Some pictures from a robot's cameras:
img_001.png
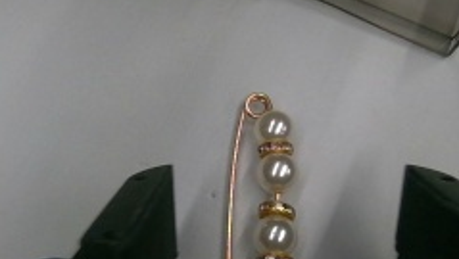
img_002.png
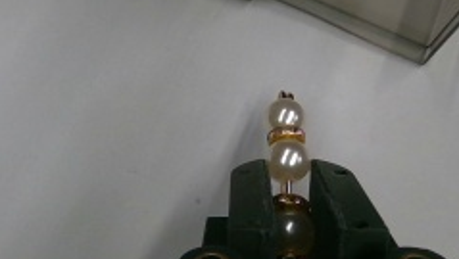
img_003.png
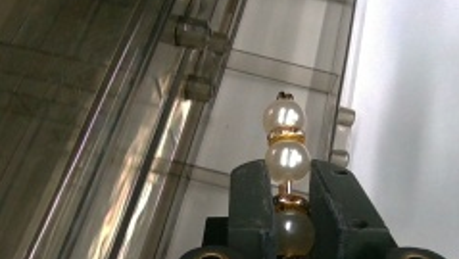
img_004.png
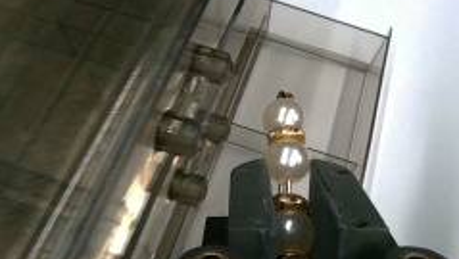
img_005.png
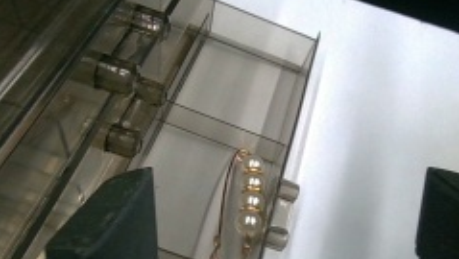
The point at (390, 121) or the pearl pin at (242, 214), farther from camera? point at (390, 121)
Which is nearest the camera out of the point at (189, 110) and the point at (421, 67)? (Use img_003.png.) point at (189, 110)
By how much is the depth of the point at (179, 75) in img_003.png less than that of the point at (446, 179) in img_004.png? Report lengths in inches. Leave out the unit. 1.6
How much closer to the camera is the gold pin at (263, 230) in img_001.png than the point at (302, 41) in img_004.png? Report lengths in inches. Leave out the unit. 4.7
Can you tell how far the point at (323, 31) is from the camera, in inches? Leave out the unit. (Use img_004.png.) 8.7
